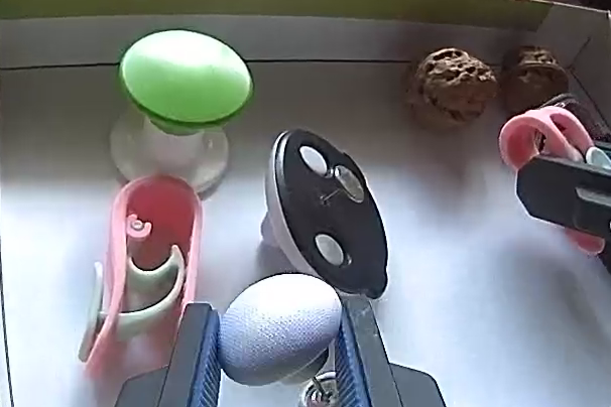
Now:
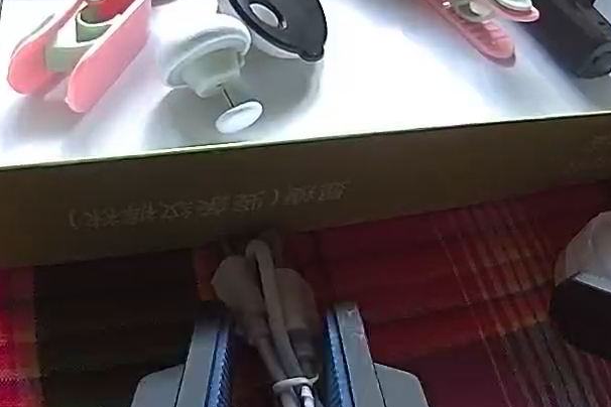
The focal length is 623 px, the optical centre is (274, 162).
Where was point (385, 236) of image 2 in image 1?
out of view
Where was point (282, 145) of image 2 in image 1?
out of view
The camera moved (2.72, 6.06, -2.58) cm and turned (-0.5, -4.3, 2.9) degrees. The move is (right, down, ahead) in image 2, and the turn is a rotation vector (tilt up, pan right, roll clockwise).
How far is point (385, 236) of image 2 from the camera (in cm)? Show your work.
Match in image 1: out of view, so can't triangulate
Estimated depth ≈ 15.2 cm
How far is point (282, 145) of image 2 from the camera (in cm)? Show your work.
Match in image 1: out of view, so can't triangulate
Estimated depth ≈ 11.8 cm
